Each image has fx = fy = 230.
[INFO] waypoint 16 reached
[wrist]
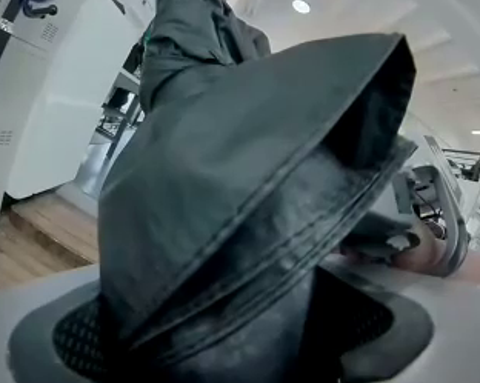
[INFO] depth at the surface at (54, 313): 6.0 cm
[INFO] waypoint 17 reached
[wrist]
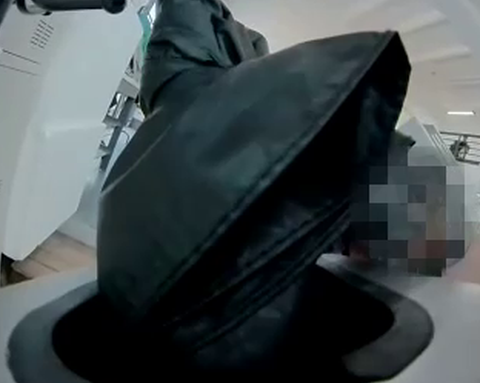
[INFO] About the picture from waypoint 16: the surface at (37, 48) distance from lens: 55.2 cm
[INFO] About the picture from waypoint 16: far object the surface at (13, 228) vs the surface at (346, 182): the surface at (13, 228)
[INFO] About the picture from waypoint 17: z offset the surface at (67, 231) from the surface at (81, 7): 88.3 cm
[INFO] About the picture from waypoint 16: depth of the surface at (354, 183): 7.6 cm
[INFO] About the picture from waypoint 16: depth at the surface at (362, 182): 7.6 cm
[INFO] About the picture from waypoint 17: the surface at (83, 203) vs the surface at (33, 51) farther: the surface at (83, 203)
